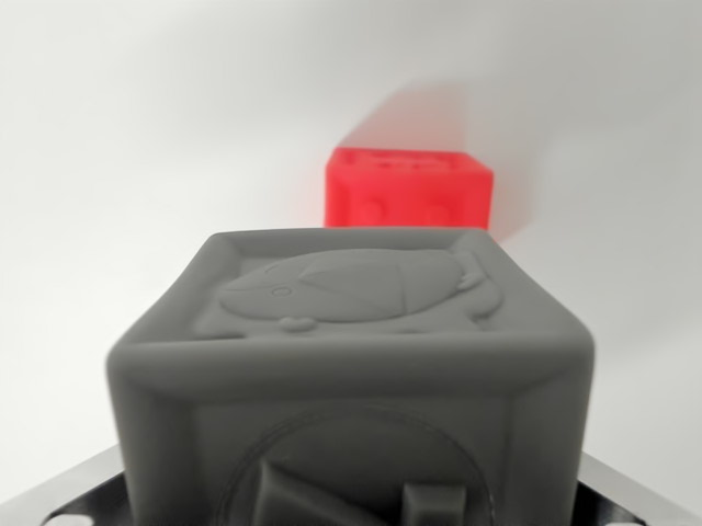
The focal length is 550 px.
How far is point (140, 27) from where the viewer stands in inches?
8.40

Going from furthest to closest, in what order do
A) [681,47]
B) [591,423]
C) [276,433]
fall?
[591,423] > [681,47] > [276,433]

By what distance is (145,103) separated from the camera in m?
0.221

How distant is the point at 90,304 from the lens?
9.67 inches

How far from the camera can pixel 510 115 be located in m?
0.221

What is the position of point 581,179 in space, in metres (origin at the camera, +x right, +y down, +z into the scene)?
(0.091, -0.035, 0.228)

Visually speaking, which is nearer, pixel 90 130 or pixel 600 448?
pixel 90 130

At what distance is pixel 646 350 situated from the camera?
0.819 feet

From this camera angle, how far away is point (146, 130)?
22.4 centimetres

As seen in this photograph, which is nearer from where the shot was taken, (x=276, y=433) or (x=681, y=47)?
(x=276, y=433)

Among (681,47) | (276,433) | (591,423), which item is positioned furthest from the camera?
(591,423)

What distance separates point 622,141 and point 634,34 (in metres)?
0.040

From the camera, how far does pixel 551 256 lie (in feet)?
0.780

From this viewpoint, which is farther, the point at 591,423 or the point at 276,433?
the point at 591,423

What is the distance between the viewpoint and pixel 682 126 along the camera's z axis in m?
0.222

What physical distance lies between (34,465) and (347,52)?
24.0 cm

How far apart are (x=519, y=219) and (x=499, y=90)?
0.174ft

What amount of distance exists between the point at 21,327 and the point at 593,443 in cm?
26.7

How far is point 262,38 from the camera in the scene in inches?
8.42

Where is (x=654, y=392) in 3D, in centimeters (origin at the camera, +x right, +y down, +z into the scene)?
(13.5, 5.8, 25.5)

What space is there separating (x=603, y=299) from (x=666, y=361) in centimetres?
4.3

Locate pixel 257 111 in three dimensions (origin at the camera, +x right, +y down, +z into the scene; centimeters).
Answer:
(-4.1, -6.1, 22.2)

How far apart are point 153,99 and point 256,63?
0.044 m
